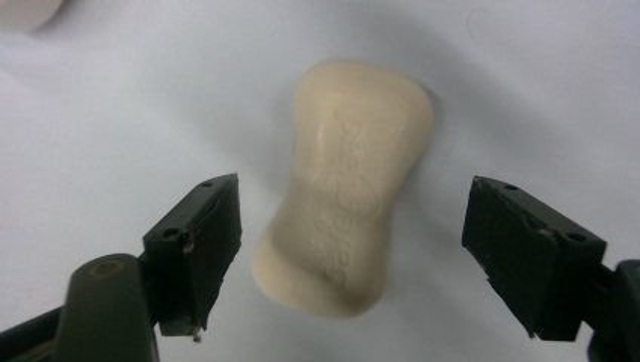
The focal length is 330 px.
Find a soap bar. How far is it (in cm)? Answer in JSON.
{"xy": [363, 112], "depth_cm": 10.8}
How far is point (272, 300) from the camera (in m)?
0.151
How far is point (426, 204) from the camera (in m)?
0.145
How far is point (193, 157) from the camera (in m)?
0.143
